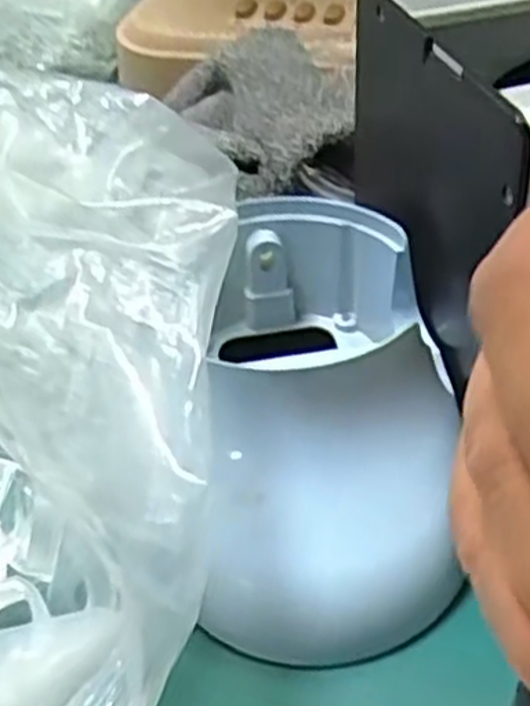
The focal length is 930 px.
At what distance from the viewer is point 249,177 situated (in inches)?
18.13

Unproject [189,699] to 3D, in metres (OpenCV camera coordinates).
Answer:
(-0.023, 0.109, 0.291)

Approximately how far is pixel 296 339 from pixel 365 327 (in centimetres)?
3.0

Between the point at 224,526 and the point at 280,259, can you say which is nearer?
the point at 224,526

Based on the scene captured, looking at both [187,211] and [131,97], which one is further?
[131,97]

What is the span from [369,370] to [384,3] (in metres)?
0.14

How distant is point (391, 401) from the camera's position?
0.974 feet

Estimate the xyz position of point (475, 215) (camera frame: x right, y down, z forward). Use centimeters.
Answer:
(7.5, -4.9, 33.0)

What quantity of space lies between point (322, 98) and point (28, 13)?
30.8 cm

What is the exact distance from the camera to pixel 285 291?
1.239 ft

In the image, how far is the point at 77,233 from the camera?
12.23 inches

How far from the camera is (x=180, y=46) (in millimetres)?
573

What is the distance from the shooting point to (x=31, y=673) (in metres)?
0.25

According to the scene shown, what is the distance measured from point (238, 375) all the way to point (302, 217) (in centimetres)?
10.4

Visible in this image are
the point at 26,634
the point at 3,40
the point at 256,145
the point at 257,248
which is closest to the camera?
the point at 26,634

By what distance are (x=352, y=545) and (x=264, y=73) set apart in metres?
0.27

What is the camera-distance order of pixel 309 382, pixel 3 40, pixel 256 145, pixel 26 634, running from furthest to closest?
1. pixel 3 40
2. pixel 256 145
3. pixel 309 382
4. pixel 26 634

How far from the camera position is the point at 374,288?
0.37 meters

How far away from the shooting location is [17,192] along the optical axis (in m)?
0.32

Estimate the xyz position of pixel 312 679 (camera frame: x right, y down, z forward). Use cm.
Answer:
(1.5, 10.4, 29.2)

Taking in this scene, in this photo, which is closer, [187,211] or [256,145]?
[187,211]

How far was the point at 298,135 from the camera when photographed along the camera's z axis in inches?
17.42

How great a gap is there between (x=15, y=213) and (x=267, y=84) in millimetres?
186
